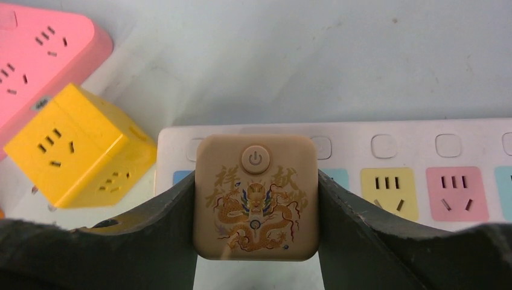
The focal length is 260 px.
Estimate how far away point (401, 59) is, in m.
0.215
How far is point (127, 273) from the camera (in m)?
0.061
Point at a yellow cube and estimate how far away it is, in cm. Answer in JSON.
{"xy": [82, 151], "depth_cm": 15.6}
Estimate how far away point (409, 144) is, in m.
0.172
